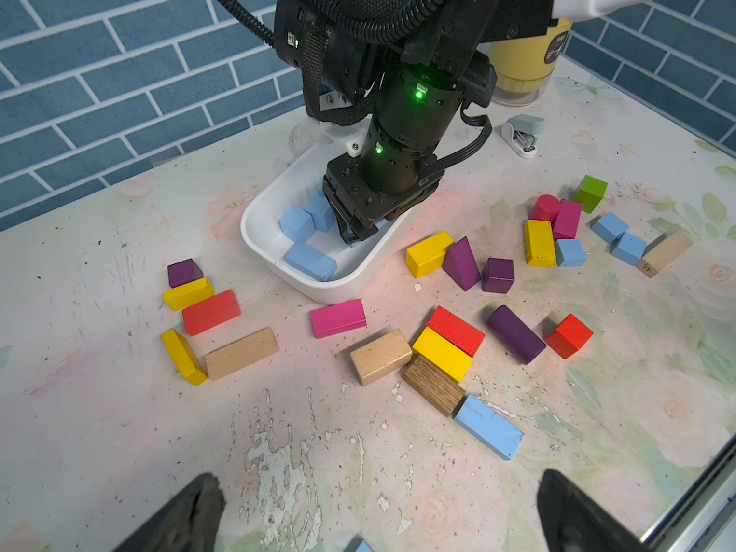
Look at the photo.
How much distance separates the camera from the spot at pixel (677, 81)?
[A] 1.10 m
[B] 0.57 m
[B] 0.57 m
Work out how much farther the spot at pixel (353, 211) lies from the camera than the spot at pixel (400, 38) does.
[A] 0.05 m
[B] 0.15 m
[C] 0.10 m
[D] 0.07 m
[C] 0.10 m
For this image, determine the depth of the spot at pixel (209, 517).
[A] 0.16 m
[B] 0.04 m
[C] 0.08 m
[C] 0.08 m
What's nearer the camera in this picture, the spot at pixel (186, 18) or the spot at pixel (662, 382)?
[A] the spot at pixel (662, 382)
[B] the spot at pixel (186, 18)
[A] the spot at pixel (662, 382)
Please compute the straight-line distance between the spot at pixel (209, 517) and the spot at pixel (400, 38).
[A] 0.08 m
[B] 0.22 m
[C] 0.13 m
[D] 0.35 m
[B] 0.22 m
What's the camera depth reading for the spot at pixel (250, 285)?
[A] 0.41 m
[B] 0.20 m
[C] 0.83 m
[A] 0.41 m
